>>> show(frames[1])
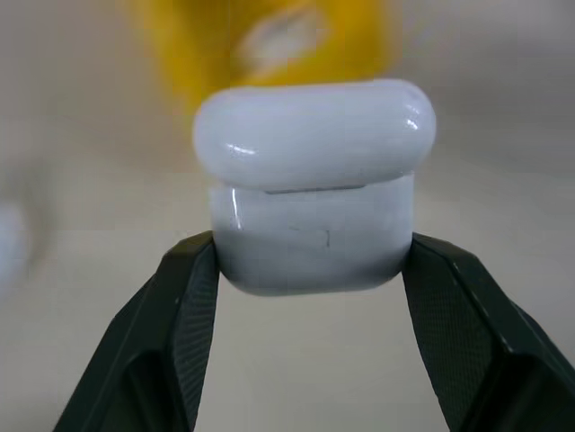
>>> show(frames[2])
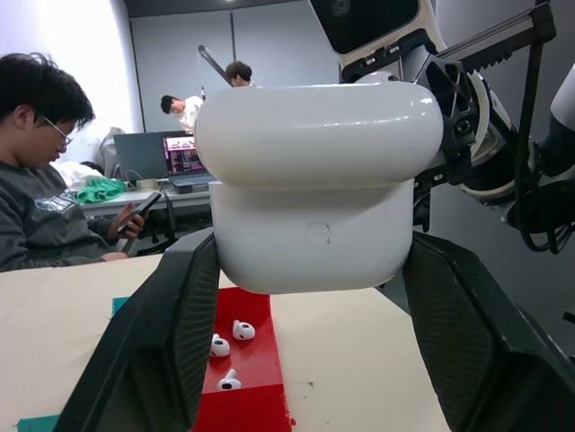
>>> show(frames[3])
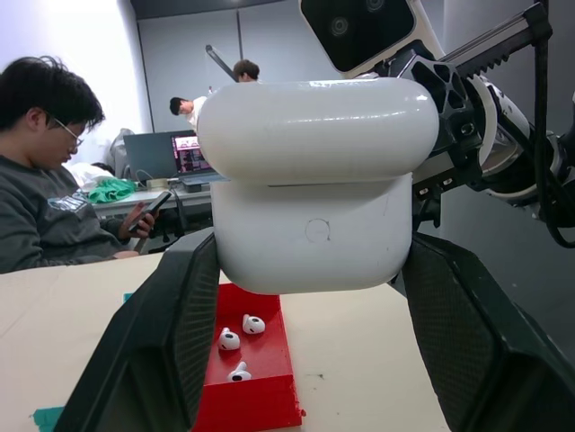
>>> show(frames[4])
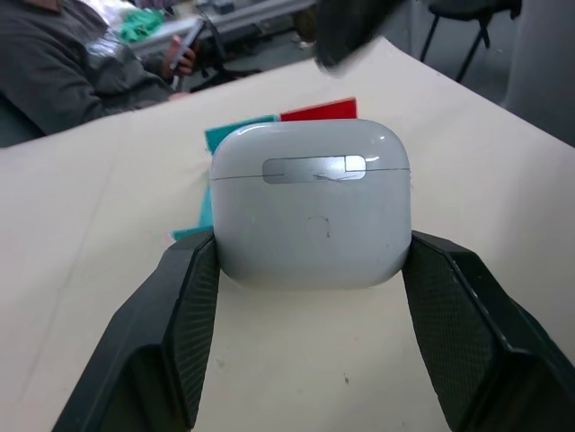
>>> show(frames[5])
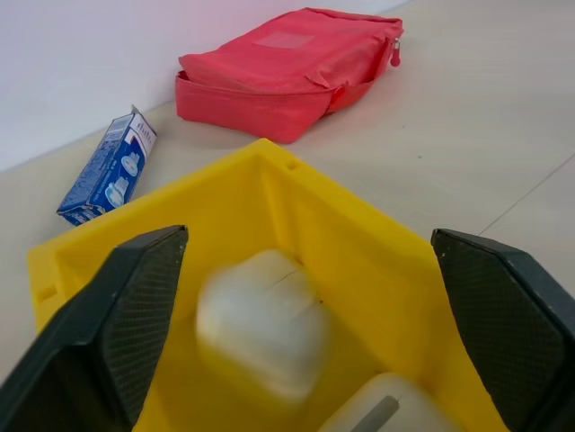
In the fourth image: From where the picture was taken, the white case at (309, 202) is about 88 millimetres away.
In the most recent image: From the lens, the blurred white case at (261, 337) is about 160 millimetres away.
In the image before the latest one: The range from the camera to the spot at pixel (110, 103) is 834 millimetres.
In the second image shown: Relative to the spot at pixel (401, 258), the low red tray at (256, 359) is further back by 205 millimetres.
